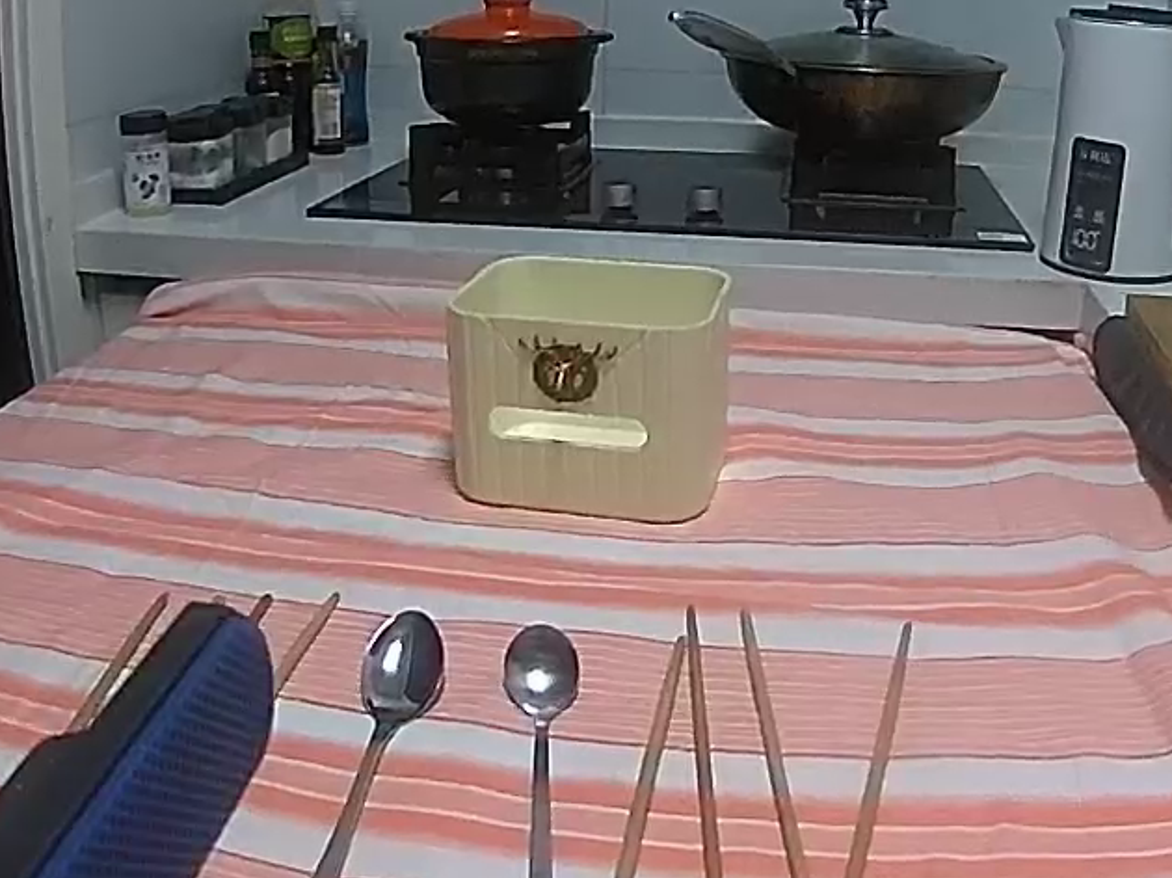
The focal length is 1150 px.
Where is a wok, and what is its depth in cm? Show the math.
Position in the image: (854, 88)
Opposite edges: (730, 76), (1003, 67)
Size in the image = √((1003 - 730)² + (76 - 67)²) = 273 px
Physical size ≈ 30.1 cm
Depth = focal length · physical size / size in the image = 1150 · 30.1 / 273 = 126.8 cm
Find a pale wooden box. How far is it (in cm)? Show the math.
Position in the image: (586, 374)
Opposite edges: (451, 378), (726, 397)
Size in the image = √((726 - 451)² + (397 - 378)²) = 276 px
Physical size ≈ 16.6 cm
Depth = focal length · physical size / size in the image = 1150 · 16.6 / 276 = 69.2 cm
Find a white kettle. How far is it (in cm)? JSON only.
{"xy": [1124, 181], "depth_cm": 98.5}
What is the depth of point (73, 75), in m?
1.063
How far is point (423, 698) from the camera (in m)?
0.489
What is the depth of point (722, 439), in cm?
73.1
